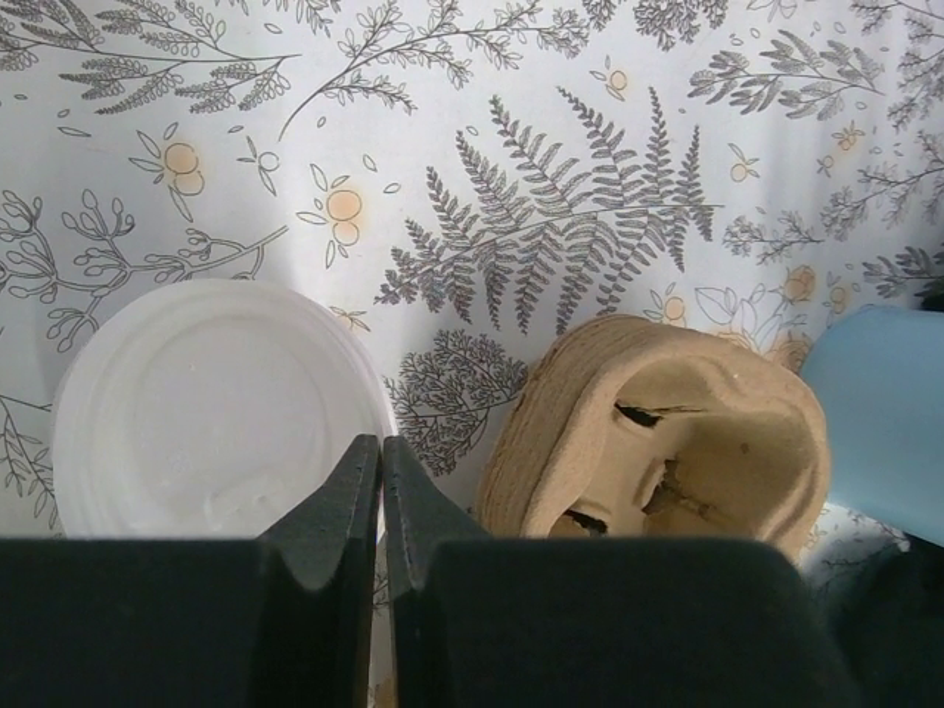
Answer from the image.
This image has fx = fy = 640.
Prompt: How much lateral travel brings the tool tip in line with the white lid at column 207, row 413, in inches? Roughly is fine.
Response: Laterally, the white lid at column 207, row 413 lies away from the gripper tips by 2 in left.

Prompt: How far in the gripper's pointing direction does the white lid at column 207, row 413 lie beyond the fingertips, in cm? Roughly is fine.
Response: Along the gripper's pointing direction, the white lid at column 207, row 413 lies ahead of the fingertips by 2 cm.

